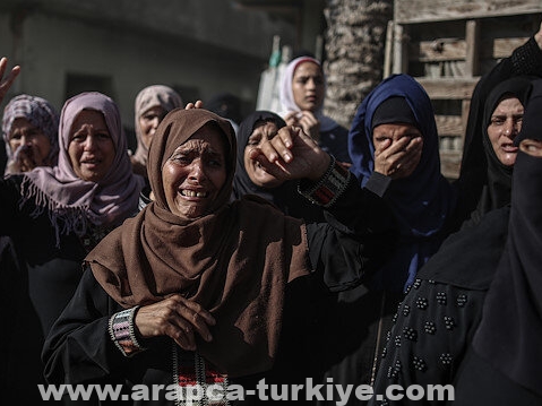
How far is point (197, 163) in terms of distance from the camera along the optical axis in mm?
2046

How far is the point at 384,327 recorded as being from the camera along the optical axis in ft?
7.93

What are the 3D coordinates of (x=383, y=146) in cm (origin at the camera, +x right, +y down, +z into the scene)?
(48, -24, 256)

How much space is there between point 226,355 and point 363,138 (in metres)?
1.32

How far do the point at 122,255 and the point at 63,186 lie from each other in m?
0.89

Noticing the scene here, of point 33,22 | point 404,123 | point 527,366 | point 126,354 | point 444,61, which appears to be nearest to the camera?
point 527,366

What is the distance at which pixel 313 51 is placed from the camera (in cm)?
872

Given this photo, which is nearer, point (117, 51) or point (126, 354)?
point (126, 354)

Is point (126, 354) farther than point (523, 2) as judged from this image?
No

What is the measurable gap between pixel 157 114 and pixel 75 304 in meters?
2.54

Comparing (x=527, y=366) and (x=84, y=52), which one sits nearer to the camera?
(x=527, y=366)

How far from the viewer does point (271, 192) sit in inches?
123

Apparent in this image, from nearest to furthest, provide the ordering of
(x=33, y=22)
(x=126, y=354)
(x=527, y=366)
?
(x=527, y=366) → (x=126, y=354) → (x=33, y=22)

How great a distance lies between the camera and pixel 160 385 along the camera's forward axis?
6.47 ft

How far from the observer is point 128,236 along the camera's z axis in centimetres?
205

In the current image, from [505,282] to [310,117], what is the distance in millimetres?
2901

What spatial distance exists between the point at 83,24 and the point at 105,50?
0.73 meters

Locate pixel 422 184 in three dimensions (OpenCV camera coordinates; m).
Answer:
(0.65, -0.08, 2.54)

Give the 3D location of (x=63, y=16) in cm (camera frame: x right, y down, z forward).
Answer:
(-409, -368, 1144)

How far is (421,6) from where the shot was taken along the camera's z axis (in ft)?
12.9

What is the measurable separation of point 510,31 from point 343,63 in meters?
2.08

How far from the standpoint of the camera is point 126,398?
6.68 feet

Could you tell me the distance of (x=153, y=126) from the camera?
4.35 meters
